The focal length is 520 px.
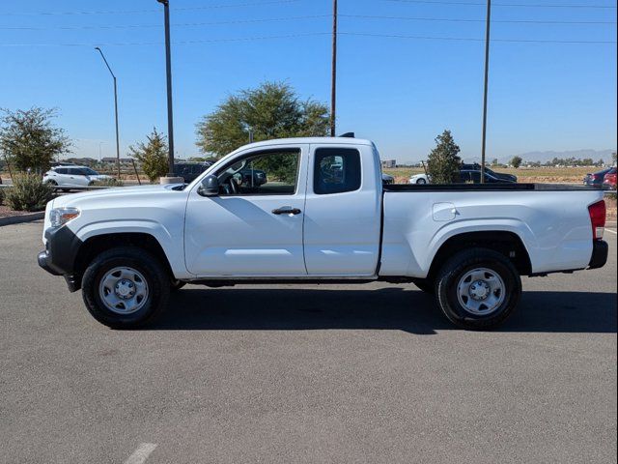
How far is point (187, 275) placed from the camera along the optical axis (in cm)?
548

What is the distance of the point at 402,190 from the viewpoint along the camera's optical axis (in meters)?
5.52

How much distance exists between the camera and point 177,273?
18.0ft

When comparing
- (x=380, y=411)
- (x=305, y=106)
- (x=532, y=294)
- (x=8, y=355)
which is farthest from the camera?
(x=305, y=106)

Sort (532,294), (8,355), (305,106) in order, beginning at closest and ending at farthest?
1. (8,355)
2. (532,294)
3. (305,106)

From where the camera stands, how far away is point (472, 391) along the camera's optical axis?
13.0 feet

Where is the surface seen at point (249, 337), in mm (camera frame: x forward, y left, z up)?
(5223, 593, -1057)

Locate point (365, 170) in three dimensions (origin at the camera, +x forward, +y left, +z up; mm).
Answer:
(5480, -592, 643)

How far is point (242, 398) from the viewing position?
12.7ft

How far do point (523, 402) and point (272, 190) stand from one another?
10.3 feet

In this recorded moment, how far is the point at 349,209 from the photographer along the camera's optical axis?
17.6ft

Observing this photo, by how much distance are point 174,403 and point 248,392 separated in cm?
55

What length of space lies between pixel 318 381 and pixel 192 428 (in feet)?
3.67

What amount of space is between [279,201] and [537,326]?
3.08m

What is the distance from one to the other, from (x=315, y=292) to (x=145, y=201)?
276 centimetres

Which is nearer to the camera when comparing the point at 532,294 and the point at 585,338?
the point at 585,338

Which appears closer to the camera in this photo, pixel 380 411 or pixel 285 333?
pixel 380 411

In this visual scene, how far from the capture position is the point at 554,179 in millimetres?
45062

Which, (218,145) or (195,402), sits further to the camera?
(218,145)

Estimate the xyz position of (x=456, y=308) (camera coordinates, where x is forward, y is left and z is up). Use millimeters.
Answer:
(5410, -1524, -795)

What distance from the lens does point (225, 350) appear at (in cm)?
487

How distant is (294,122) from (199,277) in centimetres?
3196

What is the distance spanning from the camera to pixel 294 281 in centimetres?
561
